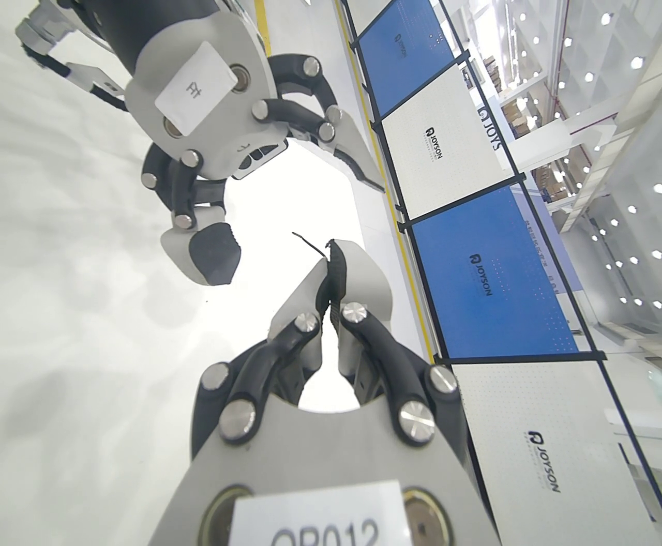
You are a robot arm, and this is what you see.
### depth of the point at (359, 42)
(in cm) Return JSON.
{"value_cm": 295}

### What depth does the camera see the point at (266, 110) at? (in cm) Return JSON.
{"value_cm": 12}

### how much further back is the point at (421, 346) compared to the point at (257, 304)
(in cm) Return JSON.
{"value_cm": 171}

